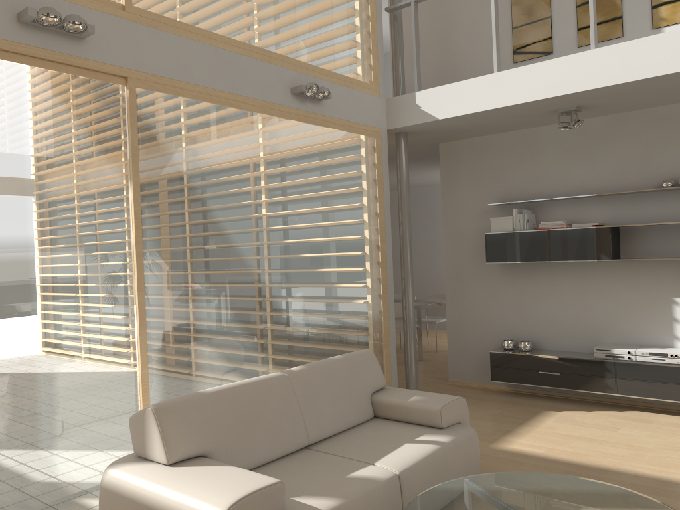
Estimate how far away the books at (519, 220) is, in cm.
591.3
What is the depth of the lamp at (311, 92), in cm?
477.6
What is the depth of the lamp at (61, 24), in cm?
317.4
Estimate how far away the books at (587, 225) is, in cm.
548.0
